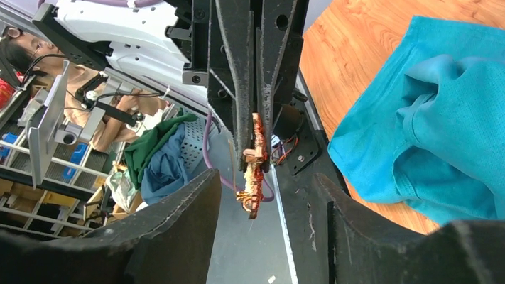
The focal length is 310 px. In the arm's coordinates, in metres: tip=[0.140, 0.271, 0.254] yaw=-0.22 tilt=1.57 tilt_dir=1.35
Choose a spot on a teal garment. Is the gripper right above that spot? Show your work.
Teal garment: at (456, 140)
Spot straight below the gripper: (264, 175)
Offset right in the image ~ 0.059 m
Offset up in the image ~ 0.054 m
Image right, in the arm's axes = (cos(yaw), sin(yaw)) = (cos(-0.22), sin(-0.22)) = (0.976, -0.218)
Image up, in the arm's axes = (-sin(yaw), cos(yaw)) = (0.218, 0.976)
Move = offset right * image right + offset up * image up = 0.059 * (0.976, -0.218) + 0.054 * (0.218, 0.976) = (0.069, 0.040) m
New position = tip + move = (0.140, 0.271) + (0.069, 0.040) = (0.209, 0.311) m
Distance to move = sqrt(0.069**2 + 0.040**2) = 0.080 m
Lined up (within 0.02 m)? 0.080 >= 0.02, so no
